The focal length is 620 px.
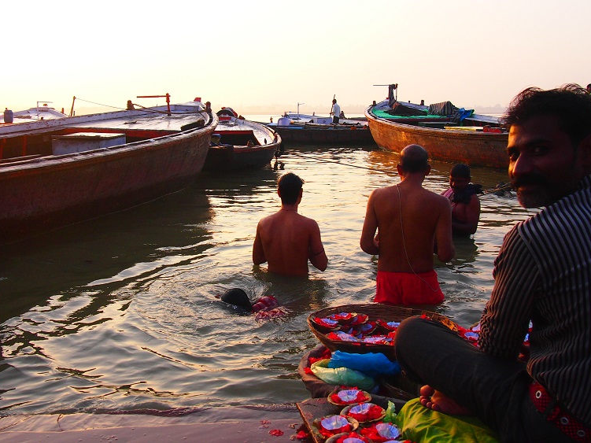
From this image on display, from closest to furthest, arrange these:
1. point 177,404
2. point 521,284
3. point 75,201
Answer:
point 521,284, point 177,404, point 75,201

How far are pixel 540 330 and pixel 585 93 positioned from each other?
0.89m

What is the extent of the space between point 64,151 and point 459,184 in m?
6.31

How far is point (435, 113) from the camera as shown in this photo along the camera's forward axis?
2487 centimetres

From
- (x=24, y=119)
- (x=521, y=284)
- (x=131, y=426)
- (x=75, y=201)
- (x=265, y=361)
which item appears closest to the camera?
(x=521, y=284)

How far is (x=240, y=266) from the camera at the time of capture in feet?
22.5

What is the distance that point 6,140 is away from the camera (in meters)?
10.7

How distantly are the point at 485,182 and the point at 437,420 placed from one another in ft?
42.1

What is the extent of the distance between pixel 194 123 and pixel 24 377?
34.2 feet

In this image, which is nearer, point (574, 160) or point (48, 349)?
point (574, 160)

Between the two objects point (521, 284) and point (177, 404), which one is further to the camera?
point (177, 404)

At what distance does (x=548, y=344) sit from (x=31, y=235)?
7.12 meters

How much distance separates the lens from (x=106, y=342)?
4803mm

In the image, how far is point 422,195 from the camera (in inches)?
192

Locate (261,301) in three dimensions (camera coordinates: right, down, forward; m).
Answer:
(-0.29, 0.70, 5.37)

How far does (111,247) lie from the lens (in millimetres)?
7843

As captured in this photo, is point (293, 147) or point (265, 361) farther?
point (293, 147)

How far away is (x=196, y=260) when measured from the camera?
7.33 metres

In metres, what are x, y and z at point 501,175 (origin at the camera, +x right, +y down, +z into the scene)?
(5.26, -1.17, 16.06)

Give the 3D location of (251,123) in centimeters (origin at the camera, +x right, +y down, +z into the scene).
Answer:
(-157, -348, 2193)

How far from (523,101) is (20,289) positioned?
535 centimetres

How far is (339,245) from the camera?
814cm

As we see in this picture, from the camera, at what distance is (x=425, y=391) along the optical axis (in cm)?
276
